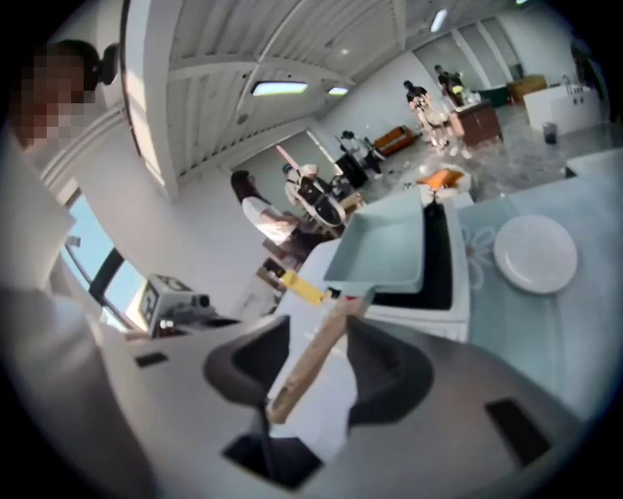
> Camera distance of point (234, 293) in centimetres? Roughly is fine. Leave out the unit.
232
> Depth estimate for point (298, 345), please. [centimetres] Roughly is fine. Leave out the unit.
36
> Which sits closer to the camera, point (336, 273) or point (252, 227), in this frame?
point (336, 273)
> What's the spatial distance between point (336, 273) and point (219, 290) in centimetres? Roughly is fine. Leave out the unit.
266
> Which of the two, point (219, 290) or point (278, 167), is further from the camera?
point (278, 167)
